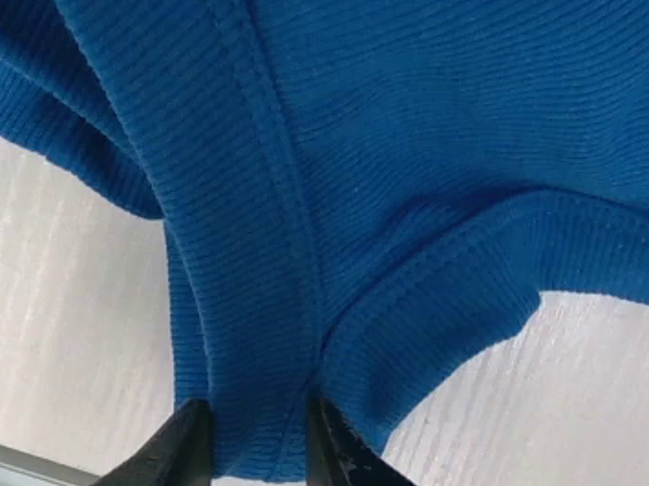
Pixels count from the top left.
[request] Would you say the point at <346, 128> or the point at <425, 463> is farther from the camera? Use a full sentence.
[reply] In this photo, of the point at <346, 128> and the point at <425, 463>, the more distant one is the point at <425, 463>.
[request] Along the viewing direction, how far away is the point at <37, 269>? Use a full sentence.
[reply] The distance between the lens and the point at <37, 269> is 6.2 in.
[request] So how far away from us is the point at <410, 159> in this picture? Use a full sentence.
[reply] The z-distance from the camera to the point at <410, 159> is 5.4 in.
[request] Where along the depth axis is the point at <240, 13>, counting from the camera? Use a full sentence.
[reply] The point at <240, 13> lies at roughly 4.5 in from the camera.
